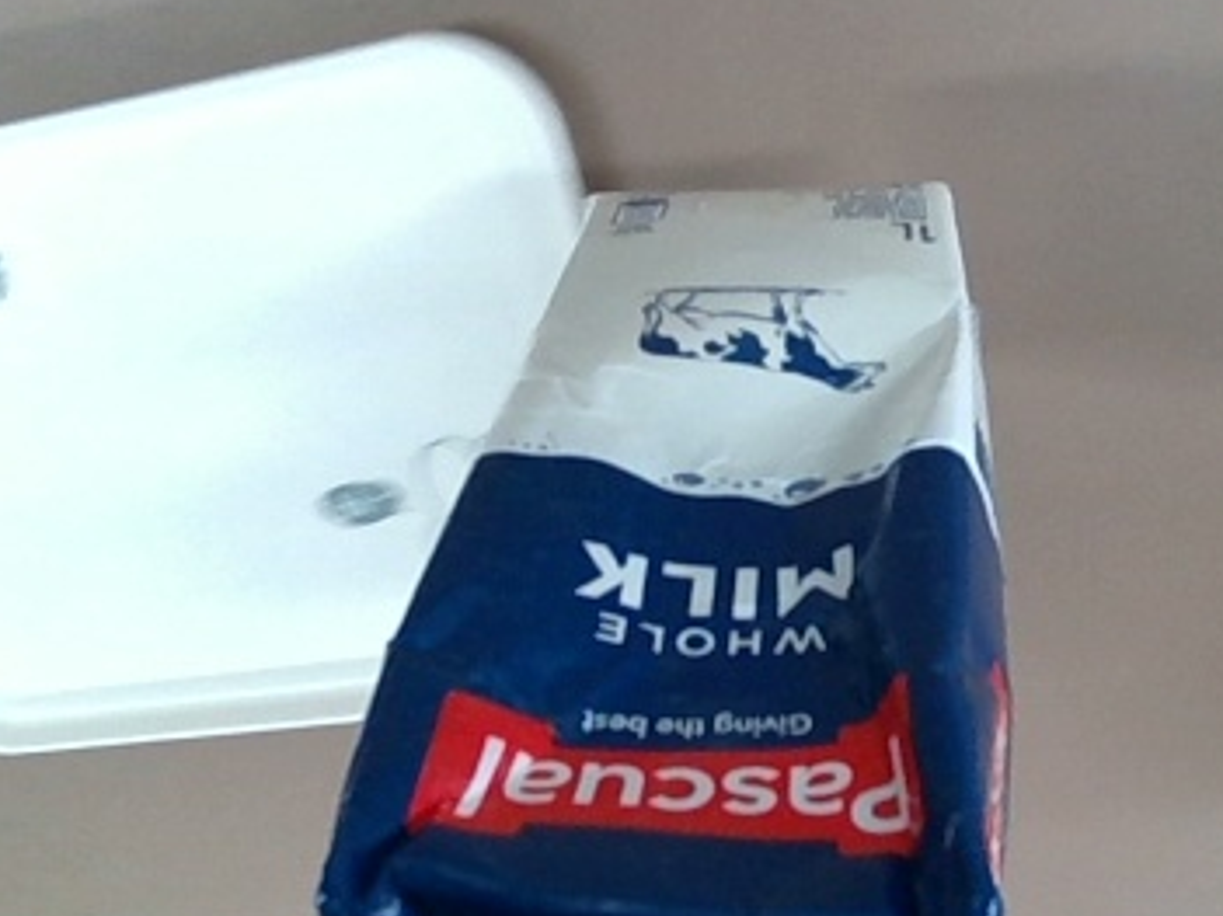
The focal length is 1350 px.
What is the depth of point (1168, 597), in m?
0.433
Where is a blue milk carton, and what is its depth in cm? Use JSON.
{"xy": [667, 907], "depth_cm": 11.1}
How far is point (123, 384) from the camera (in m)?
0.430
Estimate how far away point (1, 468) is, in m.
0.451
